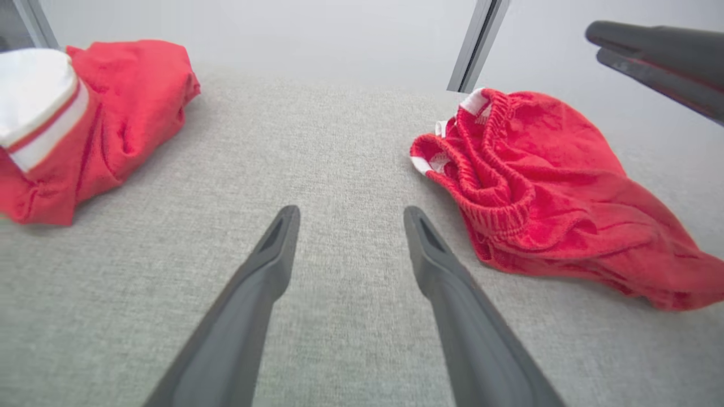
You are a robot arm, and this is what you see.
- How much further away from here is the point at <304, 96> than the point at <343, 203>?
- Depth difference is 10.1 cm.
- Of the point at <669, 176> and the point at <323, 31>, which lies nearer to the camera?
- The nearer one is the point at <669, 176>.
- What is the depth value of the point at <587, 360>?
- I'd say 13.5 cm.
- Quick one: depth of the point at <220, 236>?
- Maybe 16.0 cm.
